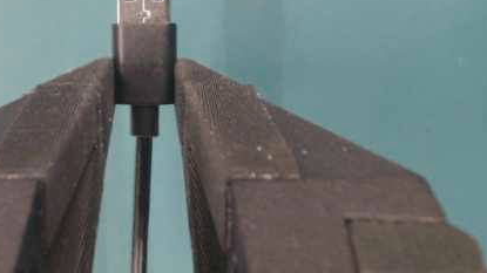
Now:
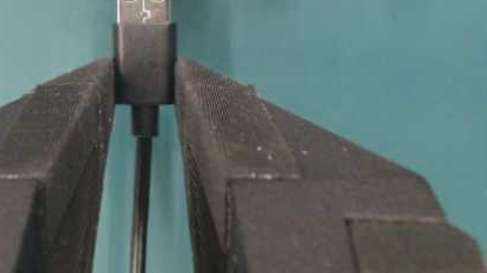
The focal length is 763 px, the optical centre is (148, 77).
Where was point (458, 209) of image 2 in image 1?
[433, 72]
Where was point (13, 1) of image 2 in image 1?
out of view
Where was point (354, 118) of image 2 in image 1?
out of view
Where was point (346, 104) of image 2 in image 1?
out of view
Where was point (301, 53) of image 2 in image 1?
out of view
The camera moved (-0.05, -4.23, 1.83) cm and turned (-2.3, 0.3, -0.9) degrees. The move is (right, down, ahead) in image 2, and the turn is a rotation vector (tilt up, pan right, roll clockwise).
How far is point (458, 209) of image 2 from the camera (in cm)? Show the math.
In image 1: (433, 72)
Lens distortion: small
With the camera's turn undone = (433, 72) rotated by (2.3, -0.3, 0.9) degrees = (429, 46)
Shift in y = 46 - 209 = -163 px
Pixels from centre = 46 - 77 = -31 px
Depth = (focal length · move down - pixels from centre · move ahead) / shift = (763 · (-4.23) - (-31) · 1.83) / (-163) = (-3227.49 - (-56.73)) / (-163) = -3170.76 / (-163) = 19.5 cm
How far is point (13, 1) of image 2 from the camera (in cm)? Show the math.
In image 1: out of view, so can't triangulate
Depth ≈ 18.7 cm
